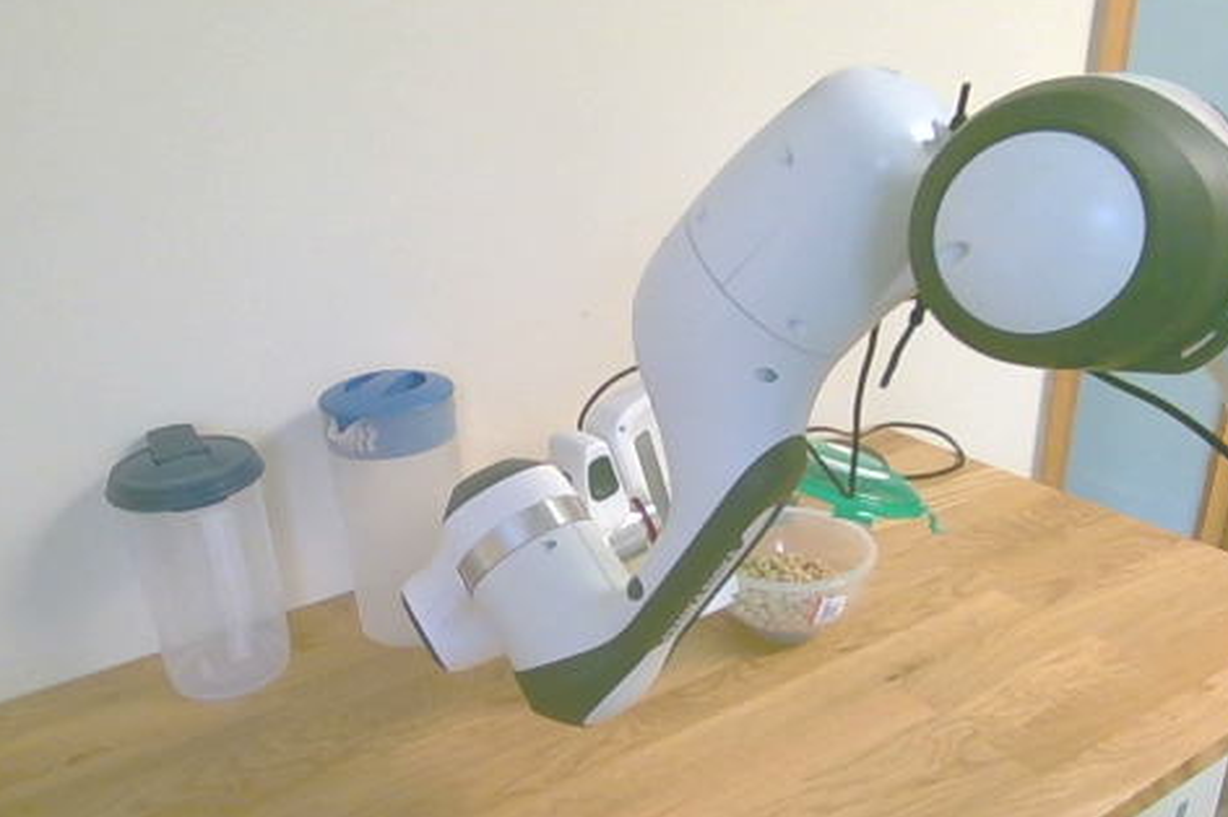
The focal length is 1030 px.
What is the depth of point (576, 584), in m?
0.643
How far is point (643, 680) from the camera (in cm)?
63.8
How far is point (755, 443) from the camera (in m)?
0.521
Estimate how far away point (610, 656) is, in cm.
61.6
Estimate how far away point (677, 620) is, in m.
0.594
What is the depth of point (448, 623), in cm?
71.2
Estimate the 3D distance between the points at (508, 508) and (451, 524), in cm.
4.7
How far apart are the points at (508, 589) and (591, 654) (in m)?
0.069
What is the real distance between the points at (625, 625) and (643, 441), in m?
0.217
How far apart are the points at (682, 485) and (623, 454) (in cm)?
22.8
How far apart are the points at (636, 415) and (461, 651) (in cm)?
21.5
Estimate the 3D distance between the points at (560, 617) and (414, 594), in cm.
13.6
